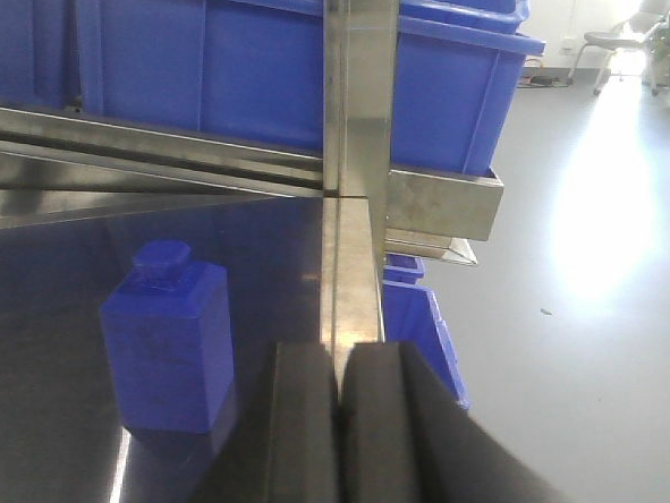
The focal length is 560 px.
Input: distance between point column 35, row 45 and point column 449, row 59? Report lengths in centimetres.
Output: 43.8 centimetres.
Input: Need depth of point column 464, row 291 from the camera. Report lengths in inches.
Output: 73.8 inches.
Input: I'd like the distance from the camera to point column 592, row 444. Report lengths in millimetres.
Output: 1300 millimetres.
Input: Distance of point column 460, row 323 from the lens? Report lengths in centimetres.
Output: 171.5 centimetres.
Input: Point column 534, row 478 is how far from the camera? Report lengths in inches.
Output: 2.9 inches.
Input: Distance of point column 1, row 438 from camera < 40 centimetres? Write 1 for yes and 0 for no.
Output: 1
